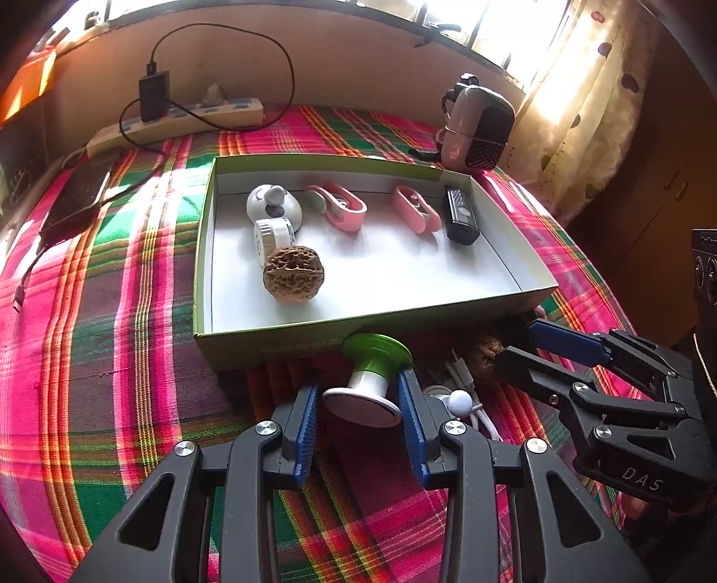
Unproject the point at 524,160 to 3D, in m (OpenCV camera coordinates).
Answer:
(0.471, -0.409, 0.604)

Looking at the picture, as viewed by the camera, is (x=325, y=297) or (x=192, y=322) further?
(x=325, y=297)

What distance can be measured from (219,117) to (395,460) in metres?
0.390

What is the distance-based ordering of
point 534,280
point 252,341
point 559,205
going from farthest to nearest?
point 559,205 → point 534,280 → point 252,341

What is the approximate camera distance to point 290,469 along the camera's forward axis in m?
0.066

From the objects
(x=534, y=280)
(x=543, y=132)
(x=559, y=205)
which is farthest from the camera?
(x=559, y=205)

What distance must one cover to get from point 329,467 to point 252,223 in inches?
6.19

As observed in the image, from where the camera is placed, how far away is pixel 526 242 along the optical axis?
20.2 centimetres

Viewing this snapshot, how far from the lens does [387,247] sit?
0.642 ft

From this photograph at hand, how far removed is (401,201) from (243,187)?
127 millimetres

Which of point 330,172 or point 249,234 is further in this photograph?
point 330,172

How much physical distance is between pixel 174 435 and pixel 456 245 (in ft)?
0.778

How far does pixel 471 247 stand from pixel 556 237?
0.748 ft

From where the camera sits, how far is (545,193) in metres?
0.664

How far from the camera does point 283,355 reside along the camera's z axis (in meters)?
0.121

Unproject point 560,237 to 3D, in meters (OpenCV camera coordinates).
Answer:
(0.316, -0.105, 0.337)

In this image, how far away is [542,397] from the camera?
0.098 metres

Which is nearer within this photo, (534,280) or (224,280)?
(224,280)

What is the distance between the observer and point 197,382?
0.111 m

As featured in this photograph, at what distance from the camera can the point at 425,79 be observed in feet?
1.350

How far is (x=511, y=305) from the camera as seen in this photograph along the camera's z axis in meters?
0.168

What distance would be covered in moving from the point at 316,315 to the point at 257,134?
26.7 cm

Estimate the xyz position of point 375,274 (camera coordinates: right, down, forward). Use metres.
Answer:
(0.011, -0.020, 0.177)
